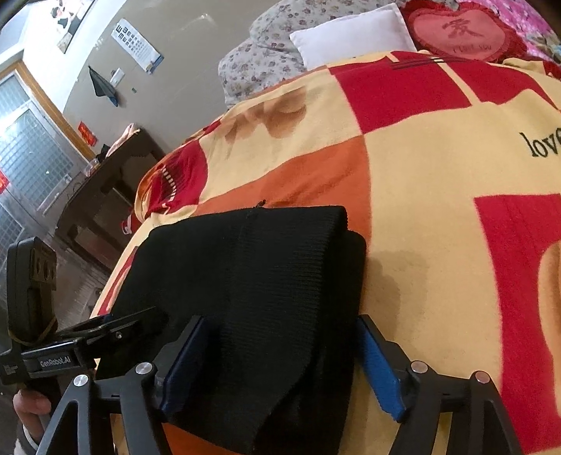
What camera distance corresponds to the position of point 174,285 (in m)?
0.15

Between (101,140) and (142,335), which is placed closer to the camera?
(142,335)

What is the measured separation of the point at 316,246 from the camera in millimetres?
99

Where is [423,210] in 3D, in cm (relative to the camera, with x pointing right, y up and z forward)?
(9.7, 1.4, 14.3)

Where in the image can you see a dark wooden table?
(109,185)

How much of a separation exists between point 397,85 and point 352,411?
0.932 ft

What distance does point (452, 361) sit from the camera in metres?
0.08

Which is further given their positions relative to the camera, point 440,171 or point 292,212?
point 440,171

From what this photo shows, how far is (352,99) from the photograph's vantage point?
0.23 meters

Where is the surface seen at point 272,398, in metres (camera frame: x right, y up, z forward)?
(-0.003, -0.065, 0.074)

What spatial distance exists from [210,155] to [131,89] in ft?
5.16

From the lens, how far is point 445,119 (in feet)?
0.53

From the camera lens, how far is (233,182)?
0.32m

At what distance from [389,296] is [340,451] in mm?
86

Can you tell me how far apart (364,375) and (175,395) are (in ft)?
0.28

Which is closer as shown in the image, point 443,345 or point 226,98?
point 443,345

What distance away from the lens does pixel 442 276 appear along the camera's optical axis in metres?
0.11

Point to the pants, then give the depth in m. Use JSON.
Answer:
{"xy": [258, 285], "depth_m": 0.106}

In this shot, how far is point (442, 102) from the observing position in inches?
6.56
